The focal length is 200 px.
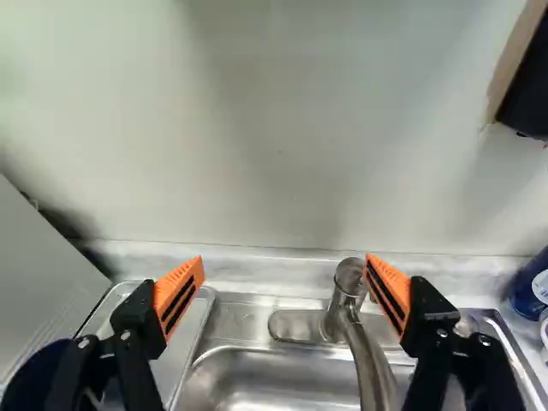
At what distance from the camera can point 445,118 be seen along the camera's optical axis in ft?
0.762

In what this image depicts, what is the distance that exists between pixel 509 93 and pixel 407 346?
0.277 m

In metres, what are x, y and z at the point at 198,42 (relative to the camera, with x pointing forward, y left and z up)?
(0.208, 0.087, 0.178)

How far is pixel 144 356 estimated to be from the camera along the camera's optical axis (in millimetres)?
95

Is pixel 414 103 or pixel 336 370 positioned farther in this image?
pixel 336 370

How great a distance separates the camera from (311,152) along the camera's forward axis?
0.906 feet

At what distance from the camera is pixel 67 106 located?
264 mm

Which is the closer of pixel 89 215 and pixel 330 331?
pixel 330 331

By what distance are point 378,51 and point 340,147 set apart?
0.102m

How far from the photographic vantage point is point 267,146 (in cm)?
27.6

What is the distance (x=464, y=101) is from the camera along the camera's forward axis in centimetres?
21.8

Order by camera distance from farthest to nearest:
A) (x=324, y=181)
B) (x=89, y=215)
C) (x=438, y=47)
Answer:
(x=89, y=215) > (x=324, y=181) > (x=438, y=47)

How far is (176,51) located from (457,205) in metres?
0.424

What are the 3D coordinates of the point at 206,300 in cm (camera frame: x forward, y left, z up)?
(42.9, 15.8, -18.0)

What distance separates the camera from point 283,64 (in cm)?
21.4

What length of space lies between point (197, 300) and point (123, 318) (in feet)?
1.205

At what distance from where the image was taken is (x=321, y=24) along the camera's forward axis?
190 mm
